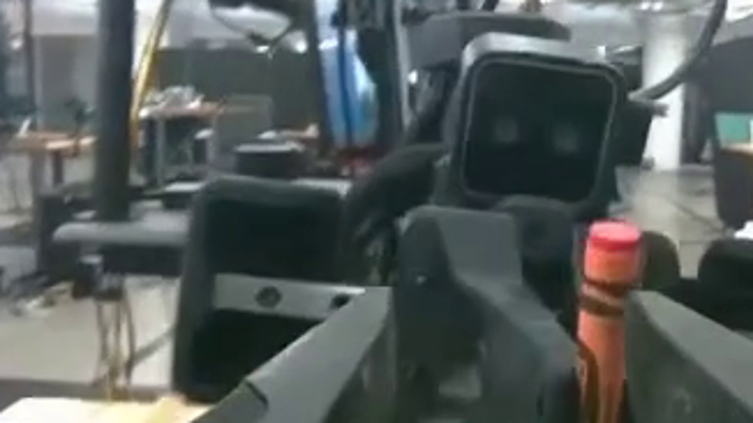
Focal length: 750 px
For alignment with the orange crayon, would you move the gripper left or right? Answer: It's right for the orange crayon.
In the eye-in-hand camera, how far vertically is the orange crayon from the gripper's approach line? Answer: Offset is 0.5 centimeters up.
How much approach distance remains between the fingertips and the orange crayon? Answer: Around 1.4 centimeters to go.
